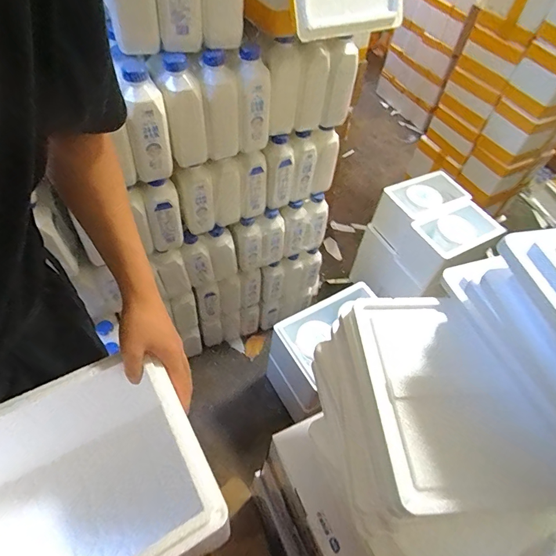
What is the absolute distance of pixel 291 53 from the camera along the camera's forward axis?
2.404 ft

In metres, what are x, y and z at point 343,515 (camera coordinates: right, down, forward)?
(0.096, 0.350, 0.553)

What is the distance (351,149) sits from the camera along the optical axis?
2195 mm

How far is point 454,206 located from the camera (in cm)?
124.0

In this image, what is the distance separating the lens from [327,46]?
0.770 m

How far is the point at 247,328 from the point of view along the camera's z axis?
54.49 inches

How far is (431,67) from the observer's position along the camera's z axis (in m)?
2.083

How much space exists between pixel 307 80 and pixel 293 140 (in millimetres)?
137

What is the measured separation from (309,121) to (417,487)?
2.515 feet

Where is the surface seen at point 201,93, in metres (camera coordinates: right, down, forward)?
(-0.138, -0.332, 0.674)

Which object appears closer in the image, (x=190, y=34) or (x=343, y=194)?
(x=190, y=34)

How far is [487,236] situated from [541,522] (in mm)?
934

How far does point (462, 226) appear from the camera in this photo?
47.49 inches

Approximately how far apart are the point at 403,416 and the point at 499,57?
4.403 ft

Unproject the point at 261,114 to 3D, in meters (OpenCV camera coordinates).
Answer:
(-0.033, -0.329, 0.757)

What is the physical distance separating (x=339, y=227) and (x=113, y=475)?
149.0cm

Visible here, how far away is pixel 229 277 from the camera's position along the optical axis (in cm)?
111.8

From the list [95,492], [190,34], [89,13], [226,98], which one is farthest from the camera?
[226,98]

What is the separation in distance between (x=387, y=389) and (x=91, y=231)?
0.374 m

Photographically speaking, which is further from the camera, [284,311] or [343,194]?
[343,194]

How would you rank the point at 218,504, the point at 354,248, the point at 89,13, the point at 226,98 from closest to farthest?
the point at 89,13, the point at 218,504, the point at 226,98, the point at 354,248

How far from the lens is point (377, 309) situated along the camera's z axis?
1.505 ft

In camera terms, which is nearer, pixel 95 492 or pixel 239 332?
pixel 95 492
